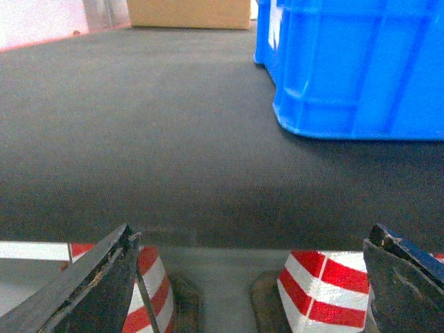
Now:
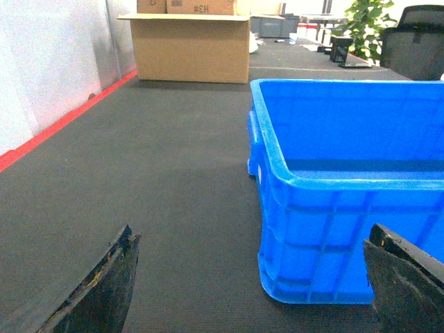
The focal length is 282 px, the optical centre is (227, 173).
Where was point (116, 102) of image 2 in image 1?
[104, 36]
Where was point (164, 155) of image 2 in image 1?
[153, 59]
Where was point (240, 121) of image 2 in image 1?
[243, 45]
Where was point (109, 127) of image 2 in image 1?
[91, 47]
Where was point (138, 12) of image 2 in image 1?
out of view
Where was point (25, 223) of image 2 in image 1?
out of view
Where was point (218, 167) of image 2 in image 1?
[217, 64]
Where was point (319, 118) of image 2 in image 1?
out of view
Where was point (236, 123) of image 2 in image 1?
[239, 46]
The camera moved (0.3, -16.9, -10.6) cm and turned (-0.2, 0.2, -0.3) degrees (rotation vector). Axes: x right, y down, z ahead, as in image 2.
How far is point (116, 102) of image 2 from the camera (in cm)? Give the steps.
In image 1: (104, 36)
Lens distortion: small
Corrected for the turn = (104, 36) rotated by (0.2, -0.2, 0.3) degrees = (103, 34)
Disparity in y = 34 − 102 = -68 px
Pixels from centre = 34 − 173 = -139 px
Depth = (focal length × move down − pixels from centre × move ahead) ÷ disparity = (282 × (-16.9) − (-139) × (-10.6)) ÷ (-68) = (-4765.8 − 1473.4) ÷ (-68) = -6239.2 ÷ (-68) = 91.8 cm
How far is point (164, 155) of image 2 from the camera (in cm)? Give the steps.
In image 1: (153, 59)
Lens distortion: small
Corrected for the turn = (153, 59) rotated by (0.2, -0.2, 0.3) degrees = (152, 57)
Disparity in y = 57 − 155 = -98 px
Pixels from centre = 57 − 173 = -116 px
Depth = (focal length × move down − pixels from centre × move ahead) ÷ disparity = (282 × (-16.9) − (-116) × (-10.6)) ÷ (-98) = (-4765.8 − 1229.6) ÷ (-98) = -5995.4 ÷ (-98) = 61.2 cm
